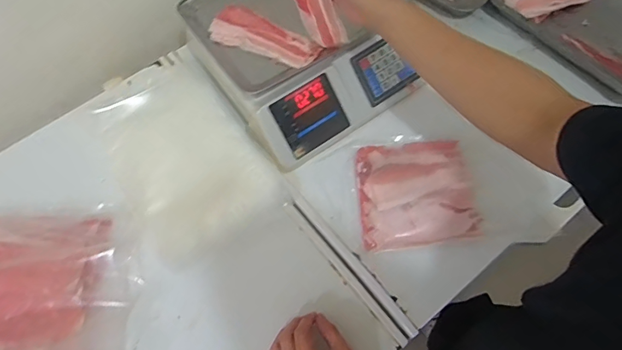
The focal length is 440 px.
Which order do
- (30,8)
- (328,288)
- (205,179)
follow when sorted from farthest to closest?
1. (30,8)
2. (205,179)
3. (328,288)

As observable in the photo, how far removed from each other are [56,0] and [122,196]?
399mm

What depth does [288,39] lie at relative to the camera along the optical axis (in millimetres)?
691

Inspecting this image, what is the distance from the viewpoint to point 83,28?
0.82m

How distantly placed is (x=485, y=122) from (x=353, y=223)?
24.1 centimetres

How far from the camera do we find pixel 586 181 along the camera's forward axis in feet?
1.38

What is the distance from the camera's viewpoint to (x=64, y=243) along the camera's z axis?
0.61 m

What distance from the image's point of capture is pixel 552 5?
2.653ft

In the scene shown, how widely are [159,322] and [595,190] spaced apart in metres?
0.56

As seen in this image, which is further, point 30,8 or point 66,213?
point 30,8

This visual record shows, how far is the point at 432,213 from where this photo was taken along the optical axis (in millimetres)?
644

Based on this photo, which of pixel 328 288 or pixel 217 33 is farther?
pixel 217 33

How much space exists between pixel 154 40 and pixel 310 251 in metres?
0.56

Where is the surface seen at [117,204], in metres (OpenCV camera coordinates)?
(-0.302, 0.047, 0.681)

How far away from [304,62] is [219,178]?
8.80 inches

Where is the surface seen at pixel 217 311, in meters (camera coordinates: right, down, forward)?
(-0.135, 0.197, 0.628)

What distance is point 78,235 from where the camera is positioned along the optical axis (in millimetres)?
624

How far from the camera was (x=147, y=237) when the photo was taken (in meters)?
0.65

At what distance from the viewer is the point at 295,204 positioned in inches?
26.67

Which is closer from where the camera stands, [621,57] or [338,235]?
[338,235]

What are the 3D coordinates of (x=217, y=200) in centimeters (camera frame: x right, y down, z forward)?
(-14.6, 4.0, 67.9)

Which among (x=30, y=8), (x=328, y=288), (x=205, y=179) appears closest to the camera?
(x=328, y=288)

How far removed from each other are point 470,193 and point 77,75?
74.7cm
